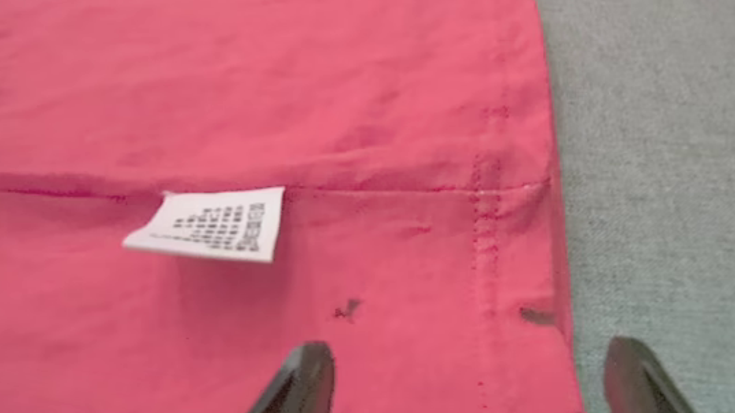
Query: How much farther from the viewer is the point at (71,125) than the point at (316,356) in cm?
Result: 9.0 cm
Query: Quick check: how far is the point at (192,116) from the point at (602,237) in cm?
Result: 11.2 cm
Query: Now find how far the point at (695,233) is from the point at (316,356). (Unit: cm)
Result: 11.0 cm
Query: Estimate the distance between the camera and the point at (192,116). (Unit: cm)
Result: 19.1 cm
